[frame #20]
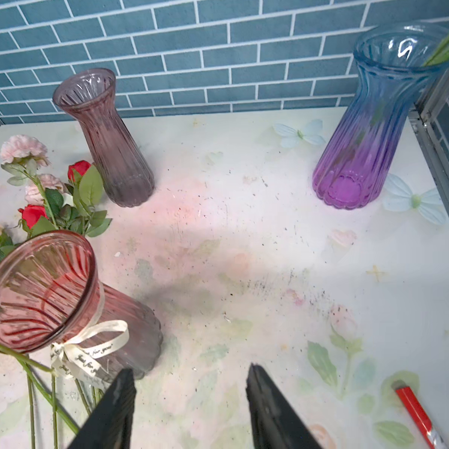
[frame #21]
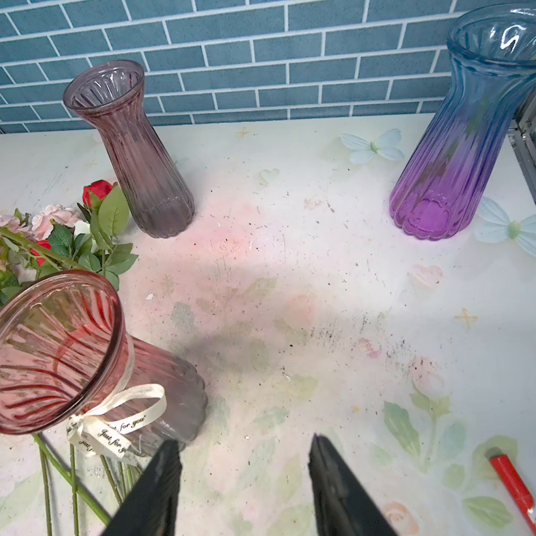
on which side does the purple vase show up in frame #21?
Right
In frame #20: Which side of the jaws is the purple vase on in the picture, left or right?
Right
